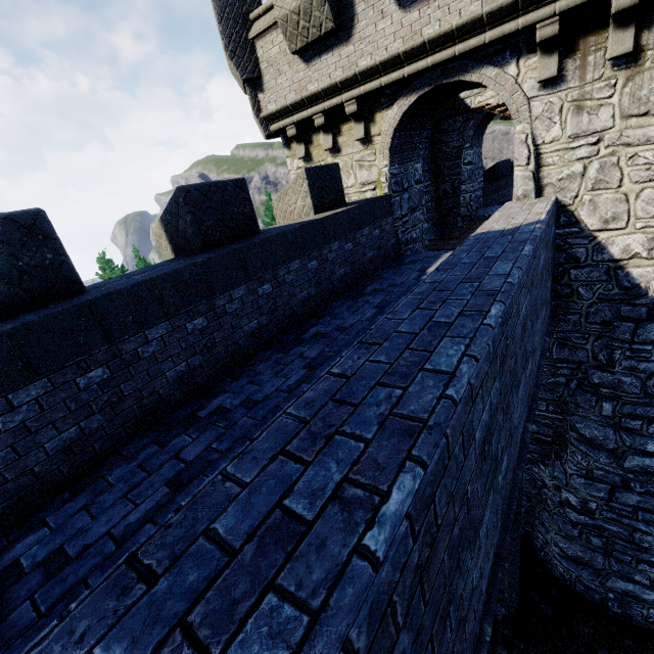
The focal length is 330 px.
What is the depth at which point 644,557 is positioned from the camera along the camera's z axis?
816cm

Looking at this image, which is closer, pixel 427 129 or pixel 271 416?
pixel 271 416

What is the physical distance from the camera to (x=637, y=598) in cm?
860

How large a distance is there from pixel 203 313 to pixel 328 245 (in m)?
3.10

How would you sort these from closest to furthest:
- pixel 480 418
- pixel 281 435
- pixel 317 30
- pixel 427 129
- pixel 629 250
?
pixel 281 435 → pixel 480 418 → pixel 629 250 → pixel 317 30 → pixel 427 129

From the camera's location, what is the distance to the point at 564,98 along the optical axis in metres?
6.09

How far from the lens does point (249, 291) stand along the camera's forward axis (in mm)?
5133

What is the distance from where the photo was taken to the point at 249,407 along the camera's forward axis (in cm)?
404

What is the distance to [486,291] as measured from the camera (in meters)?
3.02

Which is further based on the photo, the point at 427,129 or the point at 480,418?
the point at 427,129

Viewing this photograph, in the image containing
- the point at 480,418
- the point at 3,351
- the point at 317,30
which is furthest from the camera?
the point at 317,30

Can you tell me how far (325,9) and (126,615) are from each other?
966 cm

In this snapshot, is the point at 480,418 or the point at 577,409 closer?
the point at 480,418

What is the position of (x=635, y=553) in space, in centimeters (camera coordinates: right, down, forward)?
(779, 572, 827)

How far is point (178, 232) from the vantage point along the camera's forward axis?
5.20 meters

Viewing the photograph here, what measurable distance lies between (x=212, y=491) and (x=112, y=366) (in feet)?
9.29

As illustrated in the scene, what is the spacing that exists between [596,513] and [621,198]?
25.5 feet

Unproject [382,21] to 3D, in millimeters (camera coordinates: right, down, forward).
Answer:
(1152, -6311, 6766)

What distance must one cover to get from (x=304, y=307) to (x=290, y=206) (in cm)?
273

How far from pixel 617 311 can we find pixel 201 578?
29.5 ft

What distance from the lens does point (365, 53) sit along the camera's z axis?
7.20 metres

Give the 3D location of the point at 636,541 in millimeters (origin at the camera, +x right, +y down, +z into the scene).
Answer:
(7695, 5330, 8141)

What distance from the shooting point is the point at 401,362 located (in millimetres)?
2238
